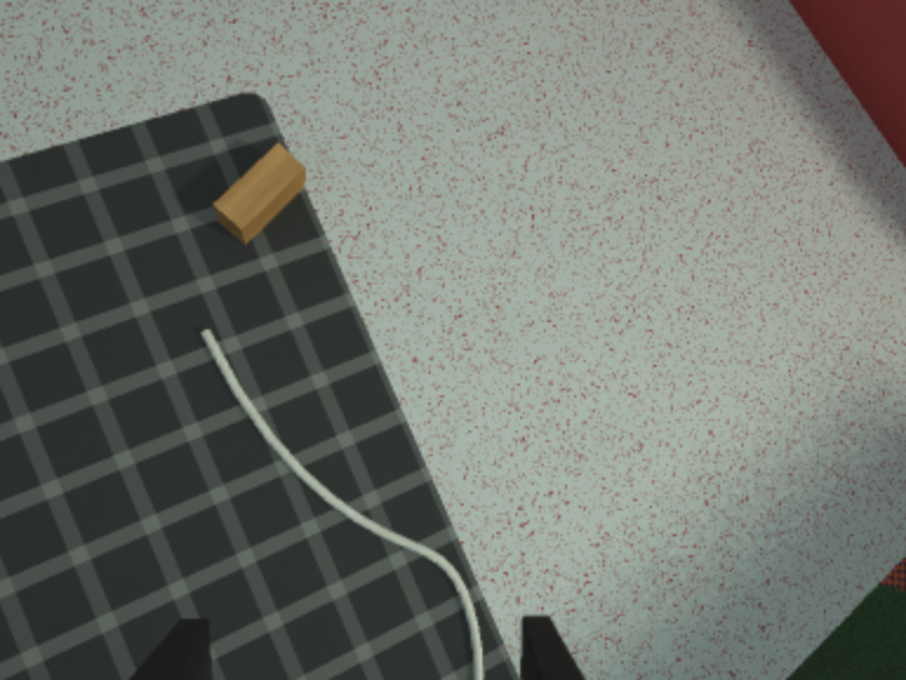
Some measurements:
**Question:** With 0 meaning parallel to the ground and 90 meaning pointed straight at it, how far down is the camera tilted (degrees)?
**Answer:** 72 degrees.

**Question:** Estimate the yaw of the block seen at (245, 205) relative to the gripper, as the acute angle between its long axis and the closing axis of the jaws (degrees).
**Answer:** 49 degrees.

